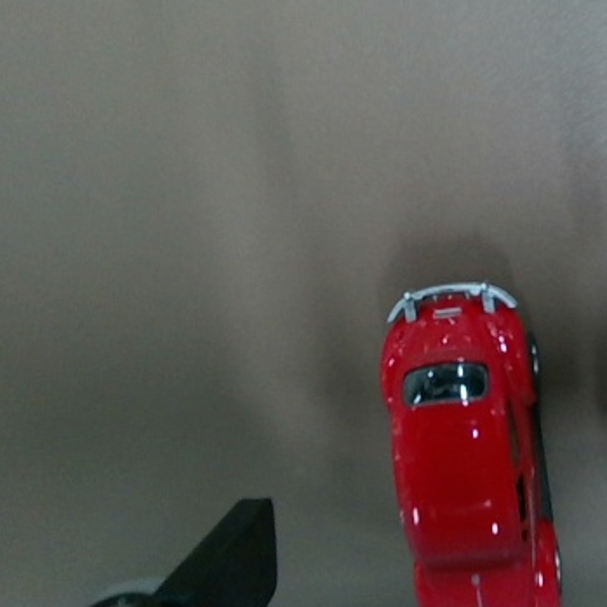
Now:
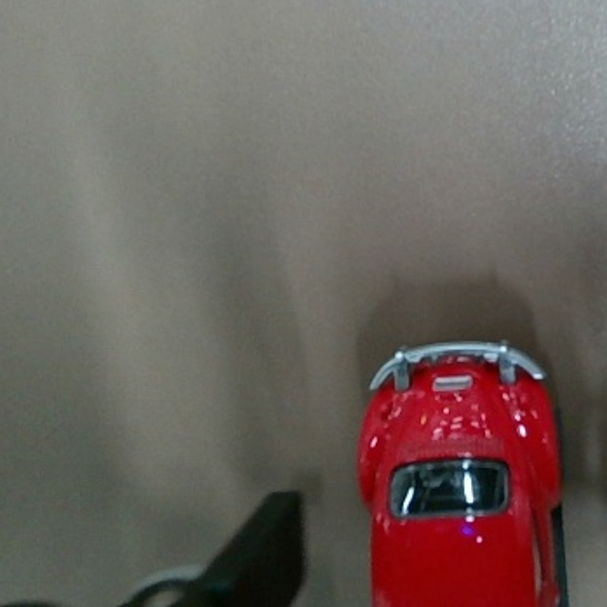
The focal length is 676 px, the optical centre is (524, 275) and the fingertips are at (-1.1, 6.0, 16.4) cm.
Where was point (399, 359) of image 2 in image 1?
[407, 298]
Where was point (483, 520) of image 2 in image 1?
[470, 402]
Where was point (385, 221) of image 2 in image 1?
[394, 194]
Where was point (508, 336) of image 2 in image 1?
[489, 277]
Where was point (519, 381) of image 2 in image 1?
[497, 310]
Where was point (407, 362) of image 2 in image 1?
[414, 300]
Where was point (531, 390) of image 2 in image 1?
[507, 316]
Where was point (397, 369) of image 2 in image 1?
[406, 305]
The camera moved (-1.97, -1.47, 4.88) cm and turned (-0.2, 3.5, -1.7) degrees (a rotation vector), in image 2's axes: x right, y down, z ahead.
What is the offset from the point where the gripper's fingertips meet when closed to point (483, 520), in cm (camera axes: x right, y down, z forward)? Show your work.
Same point in image 1: (470, 402)
Lens distortion: small
Corrected for the turn = (470, 402) rotated by (0.2, -3.5, 1.7) degrees = (424, 398)
Shift in y = 398 - 520 = -122 px
Pixels from centre = 398 - 275 = 123 px
Depth = (focal length · move down - pixels from centre · move ahead) / shift = (676 · (-1.47) - 123 · 4.88) / (-122) = (-993.72 - 600.24) / (-122) = -1593.96 / (-122) = 13.1 cm
Right of the camera = (x - centre x) · depth / focal length = (483 - 524) · 13.1 / 676 = -0.8 cm
Down from the camera = (y - centre y) · depth / focal length = (520 - 275) · 13.1 / 676 = 4.7 cm
From the fingertips = (right, down, depth) - fingertips = (-0.8, 4.7, 13.1) - (-1.1, 6.0, 16.4) = (0.3, -1.3, -3.3) cm
Between the fingers? maybe
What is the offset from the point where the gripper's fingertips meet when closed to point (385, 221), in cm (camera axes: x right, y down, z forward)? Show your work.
Same point in image 1: (394, 194)
Lens distortion: small
Corrected for the turn = (394, 194) rotated by (0.2, -3.5, 1.7) degrees = (353, 186)
Shift in y = 186 - 221 = -35 px
Pixels from centre = 186 - 275 = -89 px
Depth = (focal length · move down - pixels from centre · move ahead) / shift = (676 · (-1.47) - (-89) · 4.88) / (-35) = (-993.72 - (-434.32)) / (-35) = -559.4 / (-35) = 16.0 cm
Right of the camera = (x - centre x) · depth / focal length = (385 - 524) · 16.0 / 676 = -3.3 cm
Down from the camera = (y - centre y) · depth / focal length = (221 - 275) · 16.0 / 676 = -1.3 cm
From the fingertips = (right, down, depth) - fingertips = (-3.3, -1.3, 16.0) - (-1.1, 6.0, 16.4) = (-2.2, -7.3, -0.4) cm
Between the fingers? no
